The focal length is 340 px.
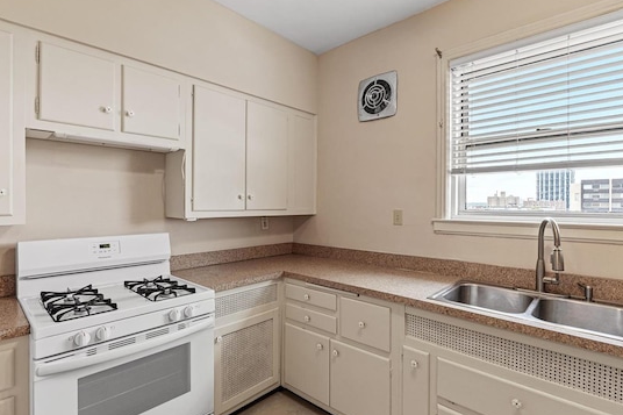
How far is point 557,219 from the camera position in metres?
1.88

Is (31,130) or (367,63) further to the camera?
(367,63)

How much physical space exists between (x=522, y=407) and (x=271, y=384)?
152 cm

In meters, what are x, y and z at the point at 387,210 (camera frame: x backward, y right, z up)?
(-2.56, 0.57, -0.03)

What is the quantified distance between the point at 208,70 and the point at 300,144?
3.17 feet

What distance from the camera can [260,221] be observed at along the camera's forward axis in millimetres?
2928

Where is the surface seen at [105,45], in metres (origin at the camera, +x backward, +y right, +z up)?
(-1.82, -1.10, 0.86)

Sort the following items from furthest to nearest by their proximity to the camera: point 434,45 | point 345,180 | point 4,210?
1. point 345,180
2. point 434,45
3. point 4,210

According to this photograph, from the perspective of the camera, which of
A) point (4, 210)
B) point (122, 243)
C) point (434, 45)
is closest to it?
point (4, 210)

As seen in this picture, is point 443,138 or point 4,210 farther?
point 443,138

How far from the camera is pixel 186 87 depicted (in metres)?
2.16

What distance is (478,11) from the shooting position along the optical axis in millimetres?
2130

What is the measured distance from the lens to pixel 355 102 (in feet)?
9.13

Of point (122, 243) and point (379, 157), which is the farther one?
point (379, 157)

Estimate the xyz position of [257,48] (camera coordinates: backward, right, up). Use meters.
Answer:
(-2.58, -0.41, 1.20)

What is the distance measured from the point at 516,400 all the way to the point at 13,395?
201 cm

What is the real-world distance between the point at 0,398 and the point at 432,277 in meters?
2.18

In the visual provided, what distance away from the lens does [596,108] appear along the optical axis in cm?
178

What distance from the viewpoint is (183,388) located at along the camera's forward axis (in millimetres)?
1705

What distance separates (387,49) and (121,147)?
1.98 m

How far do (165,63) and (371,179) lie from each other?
162 cm

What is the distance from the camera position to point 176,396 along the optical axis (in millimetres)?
1670

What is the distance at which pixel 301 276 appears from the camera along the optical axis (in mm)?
2217
